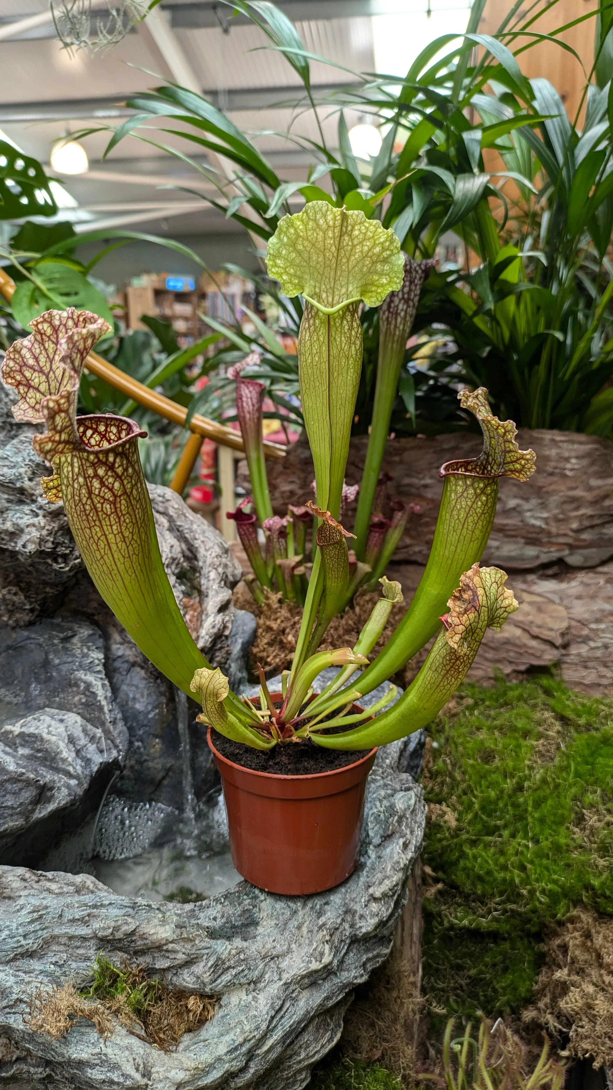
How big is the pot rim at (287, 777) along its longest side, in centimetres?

Approx. 8.4 centimetres

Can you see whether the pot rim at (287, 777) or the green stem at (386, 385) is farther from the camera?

The green stem

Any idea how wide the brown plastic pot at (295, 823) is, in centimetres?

Approx. 7.6 centimetres

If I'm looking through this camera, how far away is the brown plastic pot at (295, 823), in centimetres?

Approx. 46.3 centimetres

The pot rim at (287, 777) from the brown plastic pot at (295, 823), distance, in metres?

Approx. 0.032 metres

